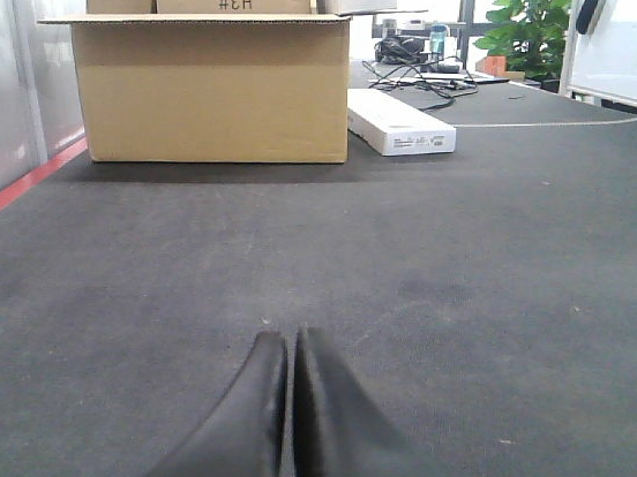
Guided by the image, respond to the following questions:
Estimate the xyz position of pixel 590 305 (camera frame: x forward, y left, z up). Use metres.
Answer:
(0.533, -0.245, -0.061)

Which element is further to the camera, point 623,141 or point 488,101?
point 488,101

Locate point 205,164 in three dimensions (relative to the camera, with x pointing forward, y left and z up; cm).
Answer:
(100.1, 20.0, 13.2)

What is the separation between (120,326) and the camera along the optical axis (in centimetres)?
48.8

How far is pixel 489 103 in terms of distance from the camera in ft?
5.47

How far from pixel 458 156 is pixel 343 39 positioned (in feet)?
1.04

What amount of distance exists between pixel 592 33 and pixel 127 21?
1.40 meters

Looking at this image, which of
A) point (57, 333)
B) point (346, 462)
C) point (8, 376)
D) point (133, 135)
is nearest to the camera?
point (346, 462)

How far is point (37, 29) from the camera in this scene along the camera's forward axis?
3.443 ft

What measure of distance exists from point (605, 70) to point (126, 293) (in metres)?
1.55

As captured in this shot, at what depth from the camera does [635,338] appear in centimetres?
48.4

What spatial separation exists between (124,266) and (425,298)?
314mm

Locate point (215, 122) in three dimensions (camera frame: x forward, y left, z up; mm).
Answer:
(971, 178, 200)

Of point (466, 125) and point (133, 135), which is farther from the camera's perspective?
point (466, 125)

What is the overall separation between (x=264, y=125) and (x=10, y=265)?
497mm

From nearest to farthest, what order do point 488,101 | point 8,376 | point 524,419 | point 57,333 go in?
point 524,419
point 8,376
point 57,333
point 488,101

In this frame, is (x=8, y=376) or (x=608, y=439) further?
(x=8, y=376)

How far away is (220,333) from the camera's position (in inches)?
18.90

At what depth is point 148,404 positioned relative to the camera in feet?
1.28

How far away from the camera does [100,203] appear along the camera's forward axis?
2.610 ft

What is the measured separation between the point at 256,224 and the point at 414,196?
249 mm

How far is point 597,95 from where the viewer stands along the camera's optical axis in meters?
1.66

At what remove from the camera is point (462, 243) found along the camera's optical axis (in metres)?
0.67
